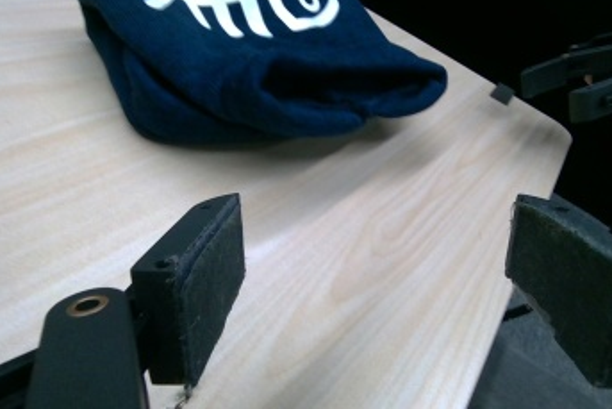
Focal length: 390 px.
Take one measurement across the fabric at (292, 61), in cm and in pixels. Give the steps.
Actual size ≈ 19.8 cm
Endpoints: (104, 61), (430, 61)
Size in the image = 430 - 104 = 326 px
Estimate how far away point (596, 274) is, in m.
0.07
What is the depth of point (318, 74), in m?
0.20
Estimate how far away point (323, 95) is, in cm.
21.1
